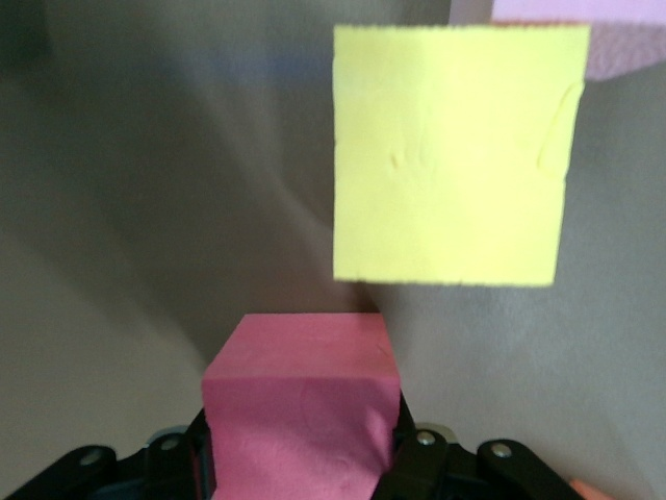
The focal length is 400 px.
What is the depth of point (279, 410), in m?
0.113
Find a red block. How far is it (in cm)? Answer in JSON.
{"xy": [302, 406], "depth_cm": 11.3}
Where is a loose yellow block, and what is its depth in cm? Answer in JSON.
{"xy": [457, 156], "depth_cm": 9.9}
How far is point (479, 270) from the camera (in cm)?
10.6
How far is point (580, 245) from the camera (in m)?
0.161
